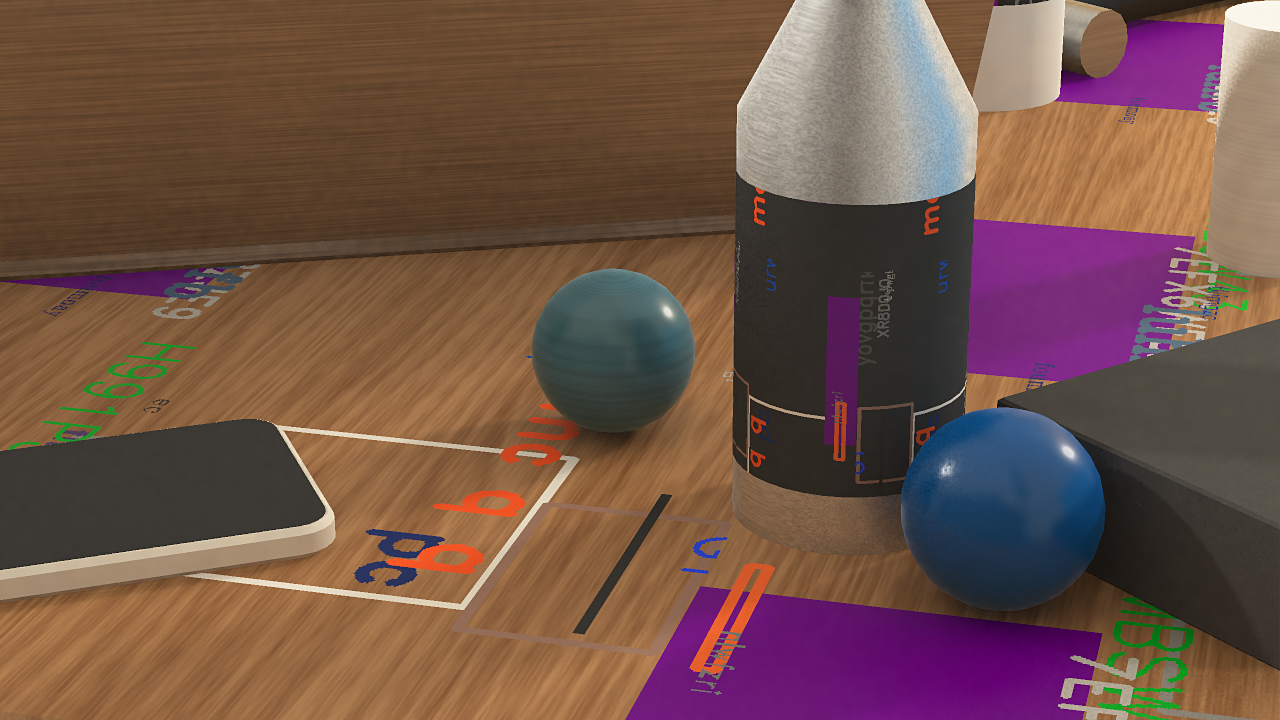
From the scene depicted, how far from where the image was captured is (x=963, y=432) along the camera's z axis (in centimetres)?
58.5

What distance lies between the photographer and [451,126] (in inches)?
31.35

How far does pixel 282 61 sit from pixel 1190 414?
0.292 metres

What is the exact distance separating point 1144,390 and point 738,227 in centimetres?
10.6

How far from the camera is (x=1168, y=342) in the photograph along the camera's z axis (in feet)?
2.488

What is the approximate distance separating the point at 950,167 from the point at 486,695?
0.159 meters

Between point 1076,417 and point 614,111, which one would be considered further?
point 614,111

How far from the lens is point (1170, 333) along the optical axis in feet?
2.510

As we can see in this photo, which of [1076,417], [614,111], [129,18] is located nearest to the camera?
[1076,417]

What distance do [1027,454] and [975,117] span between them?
83 millimetres

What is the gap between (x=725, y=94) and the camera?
80.7 centimetres

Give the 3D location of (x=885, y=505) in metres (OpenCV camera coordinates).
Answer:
(0.058, 0.034, 0.622)

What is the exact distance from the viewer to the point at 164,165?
2.583 feet

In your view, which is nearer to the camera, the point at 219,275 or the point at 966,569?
the point at 966,569

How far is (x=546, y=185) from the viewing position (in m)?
0.821

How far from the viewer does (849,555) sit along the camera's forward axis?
62.6 centimetres

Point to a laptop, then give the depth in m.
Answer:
(373, 125), 0.790 m

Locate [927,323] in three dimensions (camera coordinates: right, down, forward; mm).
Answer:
(66, -8, 610)
